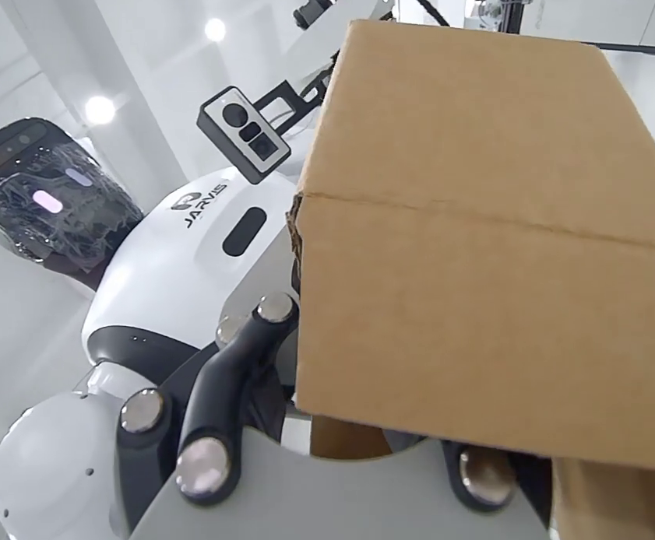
[request] dist the surface at <537, 133> to the carton at pixel <494, 284>, in metres?
[reply] 0.047 metres
[request] Give the depth of the surface at <500, 246> relative to the camera. I need it in metres.
[reply] 0.074 metres
[request] What's farther from the viewpoint: the carton at pixel <494, 284> or the surface at <59, 215>?
[reply] The surface at <59, 215>
[request] Tell me the distance from the viewpoint to the surface at <99, 64>. I need it in metres.
[reply] 3.177 metres
[request] What's the depth of the surface at <170, 149> in this frame, in metres?
[reply] 3.710 metres
[request] Depth estimate for the surface at <505, 247>, please. I need it in metres.
[reply] 0.074 metres
[request] Kindly provide the distance between the surface at <500, 246> and the surface at <230, 177>. I need it in metres.
[reply] 0.405 metres
